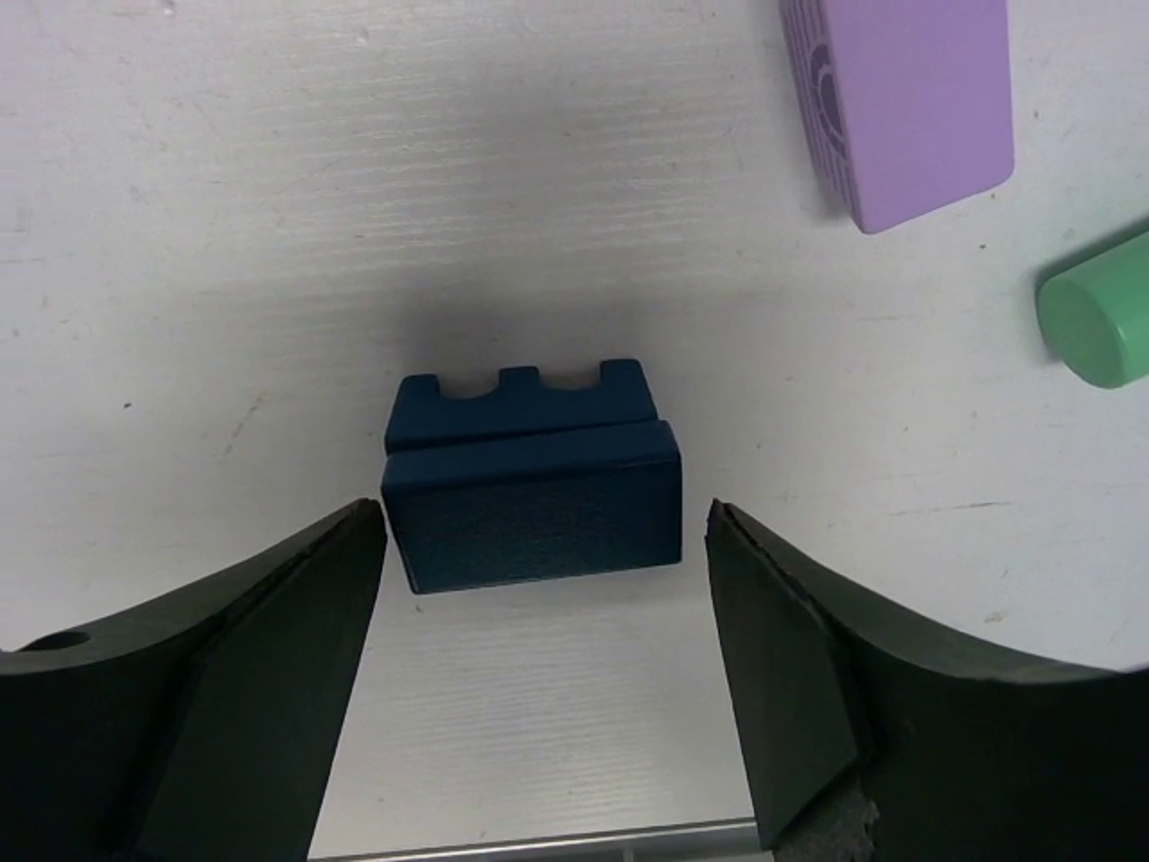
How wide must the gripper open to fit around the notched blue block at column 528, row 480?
about 5.9cm
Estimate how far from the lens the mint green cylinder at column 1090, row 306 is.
about 15.5cm
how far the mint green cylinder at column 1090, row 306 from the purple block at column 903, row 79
about 7.4cm
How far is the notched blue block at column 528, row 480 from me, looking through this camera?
about 14.1cm
